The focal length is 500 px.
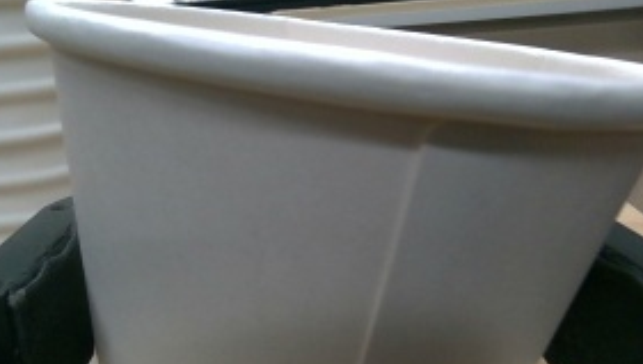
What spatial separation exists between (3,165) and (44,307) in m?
0.10

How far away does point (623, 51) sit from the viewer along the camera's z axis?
1.54 meters

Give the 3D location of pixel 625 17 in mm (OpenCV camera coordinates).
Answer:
(852, -464, 1502)

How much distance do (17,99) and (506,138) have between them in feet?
0.47

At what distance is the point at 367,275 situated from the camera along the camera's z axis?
5.2 cm

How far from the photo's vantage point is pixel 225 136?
4.6cm

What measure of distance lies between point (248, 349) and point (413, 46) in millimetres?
66

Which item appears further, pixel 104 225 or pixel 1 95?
pixel 1 95

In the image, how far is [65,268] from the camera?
0.228 ft

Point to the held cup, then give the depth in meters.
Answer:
[358,268], 0.052 meters

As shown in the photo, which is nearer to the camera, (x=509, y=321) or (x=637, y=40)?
(x=509, y=321)

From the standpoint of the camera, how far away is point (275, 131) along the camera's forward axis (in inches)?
1.78

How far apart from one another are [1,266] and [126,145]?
30 mm

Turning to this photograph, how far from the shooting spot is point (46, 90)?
0.14 meters

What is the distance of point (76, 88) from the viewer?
5.2 cm

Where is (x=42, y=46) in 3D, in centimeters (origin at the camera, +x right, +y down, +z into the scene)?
(-8.2, -4.0, 13.9)

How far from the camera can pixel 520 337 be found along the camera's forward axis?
0.209 ft

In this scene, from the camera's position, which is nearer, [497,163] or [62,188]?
[497,163]
